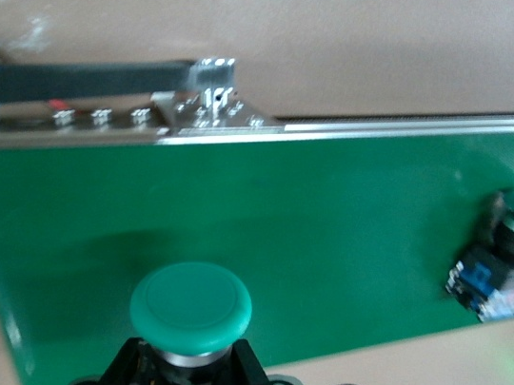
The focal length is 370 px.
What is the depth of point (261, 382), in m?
0.118
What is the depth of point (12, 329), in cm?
17.4
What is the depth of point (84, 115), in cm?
14.7
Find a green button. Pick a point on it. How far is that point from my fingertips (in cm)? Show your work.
Where the fingertips would meet: pixel (189, 357), depth: about 16.4 cm
Green button: pixel (191, 308), depth: about 12.6 cm
Forward = object depth - fingertip depth = 12.6 - 16.4 = -3.8 cm
Right of the fingertips: about 0.3 cm
Down from the fingertips: about -3.1 cm
Total distance = sqrt(forward^2 + right^2 + down^2) = sqrt((-3.8)^2 + 0.3^2 + (-3.1)^2) = 4.9 cm
